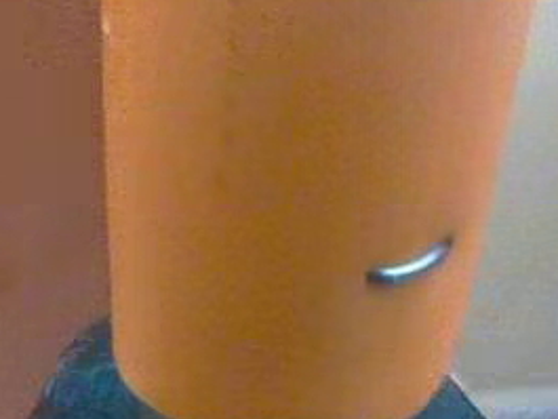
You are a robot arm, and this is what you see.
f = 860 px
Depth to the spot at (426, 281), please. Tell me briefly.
The estimated depth of the spot at (426, 281) from the camera is 6 centimetres.
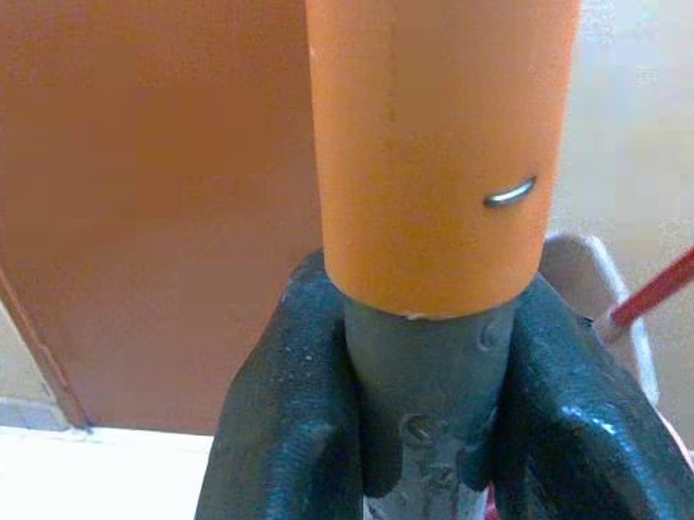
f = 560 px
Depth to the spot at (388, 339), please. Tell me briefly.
The estimated depth of the spot at (388, 339) from the camera is 6 centimetres.
